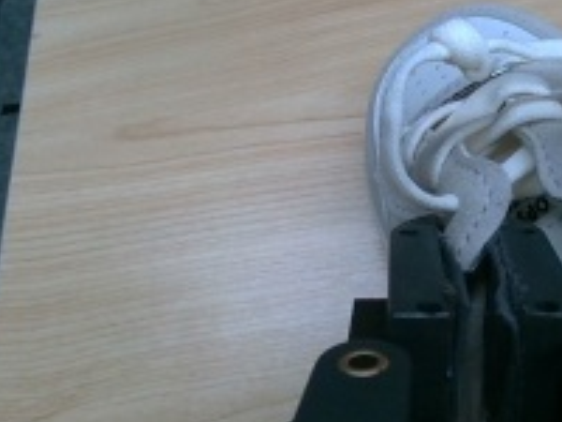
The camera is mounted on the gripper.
Q1. What distance is the spot at pixel column 259, row 153 from the camera at?
A1. 20.8 cm

Q2. For this image, determine the depth of the spot at pixel column 240, row 164.
A2. 20.8 cm

Q3. Is the spot at pixel column 321, row 395 nearer to the camera than the spot at pixel column 113, row 257, or the other way round?
A3. The spot at pixel column 321, row 395

Q4. From the camera's viewpoint, is the spot at pixel column 557, row 403 closer in than the spot at pixel column 237, row 23?
A4. Yes

Q5. Let me know the depth of the spot at pixel column 32, row 74.
A5. 25.2 cm

